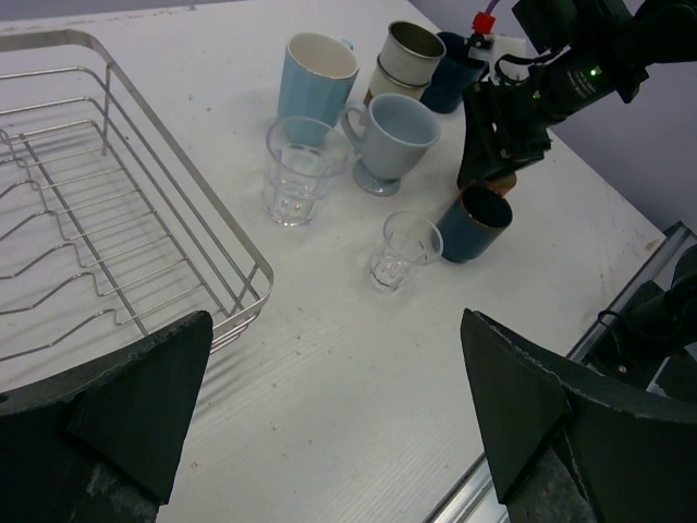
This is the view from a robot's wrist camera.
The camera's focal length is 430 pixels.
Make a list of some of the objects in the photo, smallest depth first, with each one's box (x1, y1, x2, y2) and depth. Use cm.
1. metal wire dish rack: [0, 29, 273, 390]; 39.5 cm
2. clear glass cup: [370, 211, 443, 291]; 45.6 cm
3. clear glass cup: [262, 117, 353, 226]; 46.1 cm
4. light blue mug: [278, 33, 359, 126]; 48.8 cm
5. dark blue cup: [437, 185, 513, 264]; 48.8 cm
6. beige cup: [380, 21, 445, 86]; 50.5 cm
7. light blue mug: [341, 93, 440, 196]; 51.0 cm
8. beige cup: [364, 57, 430, 106]; 55.0 cm

